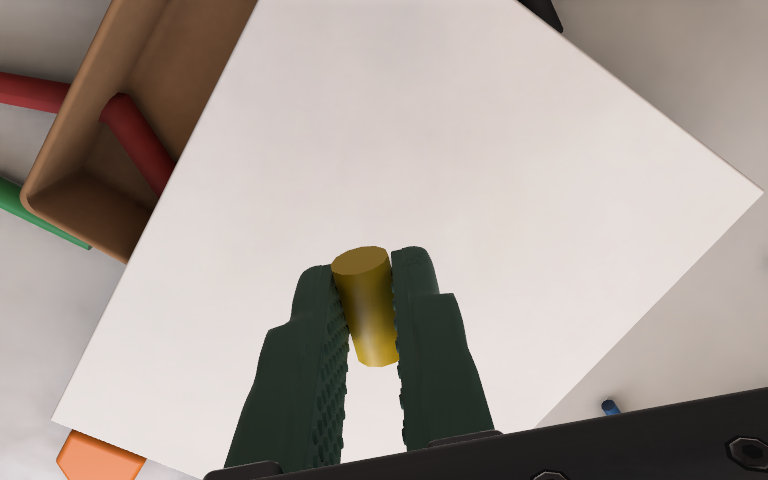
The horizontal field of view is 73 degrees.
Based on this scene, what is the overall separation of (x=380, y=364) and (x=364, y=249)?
0.106 ft

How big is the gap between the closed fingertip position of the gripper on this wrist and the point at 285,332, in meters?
0.039

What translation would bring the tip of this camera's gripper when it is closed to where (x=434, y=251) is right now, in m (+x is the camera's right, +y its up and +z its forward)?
(0.029, 0.008, 0.102)

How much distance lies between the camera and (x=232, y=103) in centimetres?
22.1

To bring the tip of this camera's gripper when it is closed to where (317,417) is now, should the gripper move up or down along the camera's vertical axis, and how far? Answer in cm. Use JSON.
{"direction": "down", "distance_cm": 2.0}

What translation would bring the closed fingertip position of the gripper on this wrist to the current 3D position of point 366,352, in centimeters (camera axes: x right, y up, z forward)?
(-0.1, -1.8, -0.8)

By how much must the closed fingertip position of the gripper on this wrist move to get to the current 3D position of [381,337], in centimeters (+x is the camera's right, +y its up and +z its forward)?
(0.3, -1.3, -1.1)

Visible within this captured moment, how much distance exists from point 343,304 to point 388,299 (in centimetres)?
1.2

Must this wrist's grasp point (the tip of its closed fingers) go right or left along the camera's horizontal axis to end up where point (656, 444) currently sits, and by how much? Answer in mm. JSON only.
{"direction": "right", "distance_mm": 34}

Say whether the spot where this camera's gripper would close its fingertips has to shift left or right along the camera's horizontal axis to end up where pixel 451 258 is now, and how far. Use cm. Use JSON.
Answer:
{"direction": "right", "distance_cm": 3.7}

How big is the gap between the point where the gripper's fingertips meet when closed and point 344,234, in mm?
99

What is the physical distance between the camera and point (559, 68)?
22.0 cm

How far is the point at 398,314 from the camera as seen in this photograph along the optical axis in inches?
4.57

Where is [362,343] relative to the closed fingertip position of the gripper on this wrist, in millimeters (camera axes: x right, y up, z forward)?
(-2, -15, -9)

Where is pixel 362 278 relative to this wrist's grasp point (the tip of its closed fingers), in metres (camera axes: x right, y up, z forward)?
(-0.001, 0.004, -0.019)

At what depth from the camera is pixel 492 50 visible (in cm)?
21.6

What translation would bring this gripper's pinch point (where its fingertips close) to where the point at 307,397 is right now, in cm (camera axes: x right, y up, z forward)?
(-1.0, -1.6, -5.5)

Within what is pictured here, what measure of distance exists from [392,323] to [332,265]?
0.023 m

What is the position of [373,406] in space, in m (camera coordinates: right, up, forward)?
(-0.006, -0.094, 0.293)

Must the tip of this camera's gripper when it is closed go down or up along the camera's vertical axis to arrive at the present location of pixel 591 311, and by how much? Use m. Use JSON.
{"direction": "down", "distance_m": 0.024}
